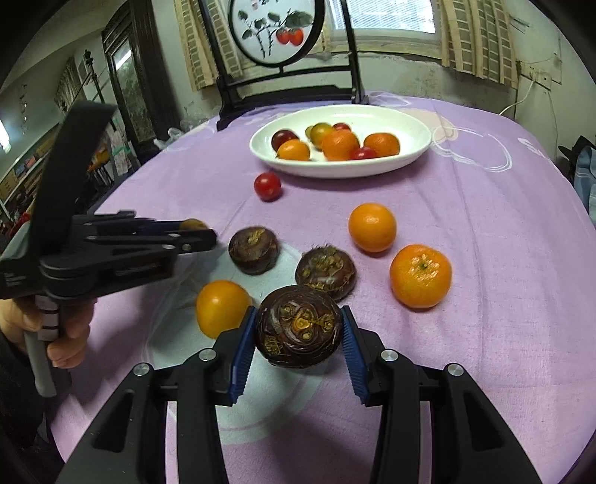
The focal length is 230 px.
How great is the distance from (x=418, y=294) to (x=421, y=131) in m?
0.26

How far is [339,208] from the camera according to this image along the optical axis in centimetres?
21.5

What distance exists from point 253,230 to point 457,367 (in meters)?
0.17

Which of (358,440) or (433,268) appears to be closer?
(358,440)

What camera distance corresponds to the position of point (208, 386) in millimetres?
61

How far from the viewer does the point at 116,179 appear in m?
1.49

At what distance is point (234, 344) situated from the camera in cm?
8.4

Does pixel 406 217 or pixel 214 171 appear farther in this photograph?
pixel 214 171

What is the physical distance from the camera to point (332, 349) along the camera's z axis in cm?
10.2

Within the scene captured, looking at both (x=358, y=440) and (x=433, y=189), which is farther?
(x=433, y=189)

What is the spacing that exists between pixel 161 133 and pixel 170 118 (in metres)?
0.13

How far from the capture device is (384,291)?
0.496 ft

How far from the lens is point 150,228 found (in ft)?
0.53

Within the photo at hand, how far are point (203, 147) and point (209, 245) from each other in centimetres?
34.4

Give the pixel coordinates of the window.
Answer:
(391, 14)

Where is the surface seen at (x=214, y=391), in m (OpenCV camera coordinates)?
(-0.027, 0.044, 0.061)

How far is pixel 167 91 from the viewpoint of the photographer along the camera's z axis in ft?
3.61

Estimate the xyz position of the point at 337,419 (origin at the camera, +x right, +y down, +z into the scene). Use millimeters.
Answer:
(21, 93, 104)
